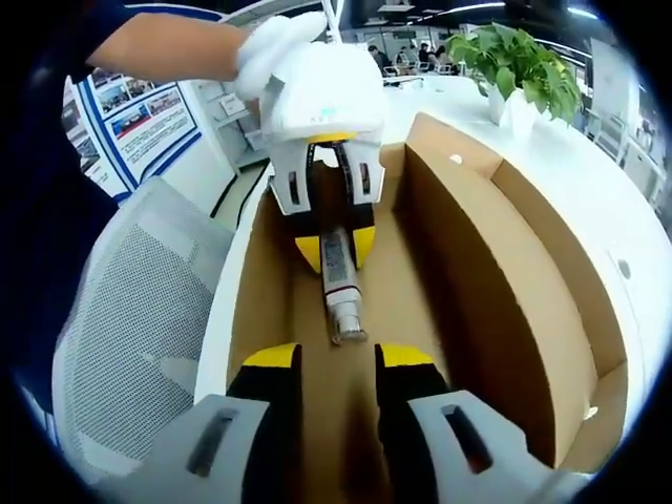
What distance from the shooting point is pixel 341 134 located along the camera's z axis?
9.8 centimetres

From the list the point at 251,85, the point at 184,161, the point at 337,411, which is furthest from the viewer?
the point at 184,161

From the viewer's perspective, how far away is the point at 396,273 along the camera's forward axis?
0.21 meters

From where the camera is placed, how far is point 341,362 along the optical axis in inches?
6.45

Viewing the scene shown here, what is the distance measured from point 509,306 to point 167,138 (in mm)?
2025

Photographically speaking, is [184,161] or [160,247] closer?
[160,247]

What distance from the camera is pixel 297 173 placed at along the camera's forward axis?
159 millimetres

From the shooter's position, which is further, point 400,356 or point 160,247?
point 160,247

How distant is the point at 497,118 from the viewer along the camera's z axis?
0.40 m

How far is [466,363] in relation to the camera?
135 millimetres

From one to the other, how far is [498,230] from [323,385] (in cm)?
17.6

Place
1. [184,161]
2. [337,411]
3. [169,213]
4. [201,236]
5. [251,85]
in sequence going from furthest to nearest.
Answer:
[184,161], [201,236], [169,213], [337,411], [251,85]

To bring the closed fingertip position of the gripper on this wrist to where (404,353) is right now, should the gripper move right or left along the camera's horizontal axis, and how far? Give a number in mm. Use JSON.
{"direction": "right", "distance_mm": 21}

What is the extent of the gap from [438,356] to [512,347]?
0.242ft

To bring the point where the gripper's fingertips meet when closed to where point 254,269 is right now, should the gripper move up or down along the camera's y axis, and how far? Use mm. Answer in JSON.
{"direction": "up", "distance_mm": 40}

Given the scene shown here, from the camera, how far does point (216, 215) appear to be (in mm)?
1855

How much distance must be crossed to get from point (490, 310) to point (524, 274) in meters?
0.03

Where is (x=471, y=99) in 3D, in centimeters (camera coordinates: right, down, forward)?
(52.2, -57.5, 58.9)

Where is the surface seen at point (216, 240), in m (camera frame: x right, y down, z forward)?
(-0.185, -0.011, 0.306)

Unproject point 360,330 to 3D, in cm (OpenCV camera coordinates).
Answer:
(1.9, 6.5, 16.6)

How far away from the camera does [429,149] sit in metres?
0.21

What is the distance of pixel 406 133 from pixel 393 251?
1.117ft

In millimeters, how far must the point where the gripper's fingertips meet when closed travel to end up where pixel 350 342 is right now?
52

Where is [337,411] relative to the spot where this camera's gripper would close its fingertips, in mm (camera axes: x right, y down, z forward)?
(-11, 70, 9)

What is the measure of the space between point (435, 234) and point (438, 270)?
3.4 cm

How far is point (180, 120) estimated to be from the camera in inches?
51.41

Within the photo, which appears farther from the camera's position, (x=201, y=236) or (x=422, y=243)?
(x=201, y=236)
